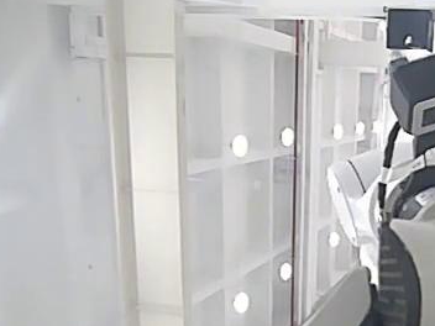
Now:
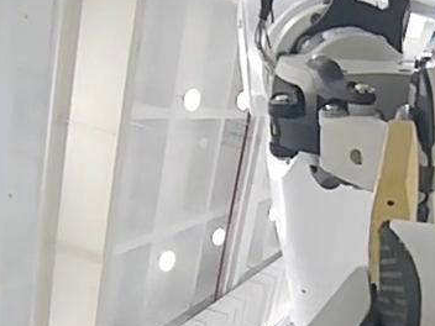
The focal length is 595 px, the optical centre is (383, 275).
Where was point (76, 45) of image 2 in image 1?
[126, 116]
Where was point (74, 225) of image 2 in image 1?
[151, 283]
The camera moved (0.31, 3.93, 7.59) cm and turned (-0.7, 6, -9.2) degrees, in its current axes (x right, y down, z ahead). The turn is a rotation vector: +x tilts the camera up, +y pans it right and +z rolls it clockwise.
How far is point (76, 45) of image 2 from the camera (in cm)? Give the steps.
In image 1: (126, 116)
Lens distortion: too large to triangulate
Estimated depth ≈ 366.2 cm
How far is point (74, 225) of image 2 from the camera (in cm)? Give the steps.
In image 1: (151, 283)
Lens distortion: too large to triangulate
Estimated depth ≈ 391.7 cm
